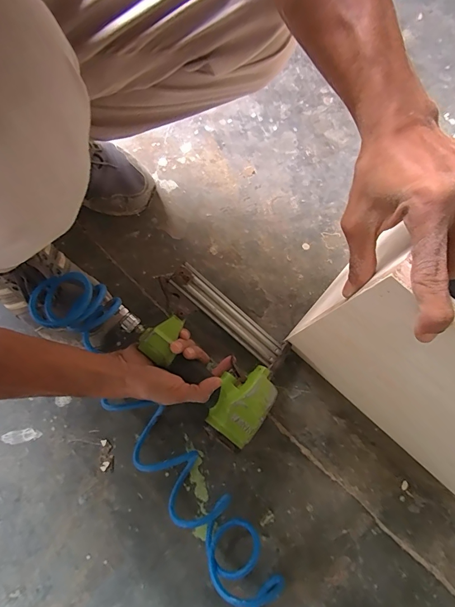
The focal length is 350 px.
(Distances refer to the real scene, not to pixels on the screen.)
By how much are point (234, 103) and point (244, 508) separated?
664 millimetres

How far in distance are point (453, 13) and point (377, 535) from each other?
3.199 ft

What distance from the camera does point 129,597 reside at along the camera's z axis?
0.46 m

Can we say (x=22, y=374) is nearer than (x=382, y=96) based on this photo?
No

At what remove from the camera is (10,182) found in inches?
6.04

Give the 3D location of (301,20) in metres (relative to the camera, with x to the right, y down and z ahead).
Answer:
(0.058, -0.222, 0.275)

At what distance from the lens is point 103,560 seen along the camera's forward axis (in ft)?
1.53

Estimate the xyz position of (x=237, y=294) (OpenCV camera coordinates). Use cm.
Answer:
(1.6, -1.4, 56.0)

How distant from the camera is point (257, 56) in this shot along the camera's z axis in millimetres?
357

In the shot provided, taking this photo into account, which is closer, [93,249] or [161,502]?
[161,502]

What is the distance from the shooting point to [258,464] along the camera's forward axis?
0.51 m

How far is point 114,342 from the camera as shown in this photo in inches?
20.74

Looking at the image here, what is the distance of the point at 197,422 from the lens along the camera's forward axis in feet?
1.69

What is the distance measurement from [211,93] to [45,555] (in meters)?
0.63

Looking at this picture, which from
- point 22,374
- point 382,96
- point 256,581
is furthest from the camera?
point 256,581

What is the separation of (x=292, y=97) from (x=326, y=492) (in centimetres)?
66.6

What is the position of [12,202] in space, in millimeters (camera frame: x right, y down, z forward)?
(-99, -46, 161)

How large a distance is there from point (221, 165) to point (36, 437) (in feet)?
1.69

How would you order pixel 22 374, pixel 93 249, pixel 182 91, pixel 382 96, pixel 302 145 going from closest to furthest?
1. pixel 382 96
2. pixel 22 374
3. pixel 182 91
4. pixel 93 249
5. pixel 302 145

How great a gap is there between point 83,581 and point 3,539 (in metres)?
0.12

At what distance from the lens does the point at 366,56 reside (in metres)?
0.25

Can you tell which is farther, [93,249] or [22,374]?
[93,249]

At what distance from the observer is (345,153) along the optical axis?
62.9 centimetres
